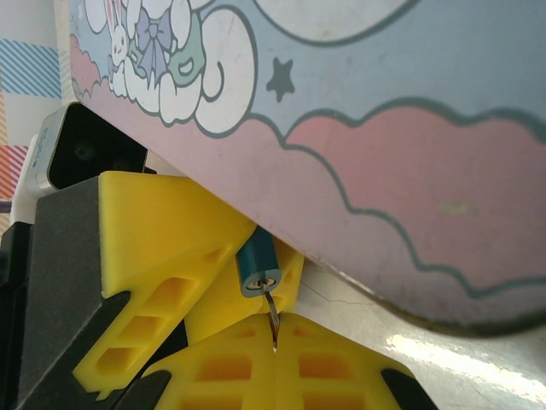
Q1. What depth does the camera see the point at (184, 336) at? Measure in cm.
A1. 11.7 cm from the camera.

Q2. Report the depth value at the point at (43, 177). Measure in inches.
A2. Depth: 5.5 in.

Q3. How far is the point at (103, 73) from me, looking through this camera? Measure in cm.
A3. 10.6 cm or so.

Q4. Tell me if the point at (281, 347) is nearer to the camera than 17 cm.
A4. yes

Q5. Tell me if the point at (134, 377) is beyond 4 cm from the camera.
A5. yes

